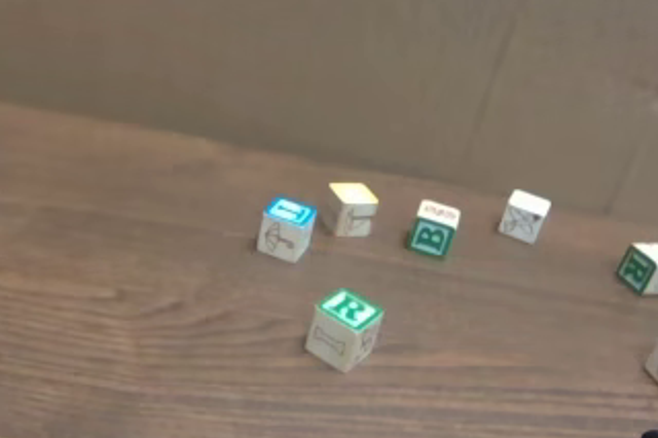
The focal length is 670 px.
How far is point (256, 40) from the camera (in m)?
0.58
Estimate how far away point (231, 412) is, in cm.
33.3
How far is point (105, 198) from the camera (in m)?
0.49
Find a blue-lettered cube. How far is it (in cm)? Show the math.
Location: (286, 216)
Edges: (277, 255), (295, 202)
Size in pixels = sqrt((295 - 277)**2 + (255 - 202)**2) = 56 px
Physical size ~ 3.8 cm
Depth = focal length * physical size / size in pixels = 670 * 3.8 / 56 = 45.5 cm
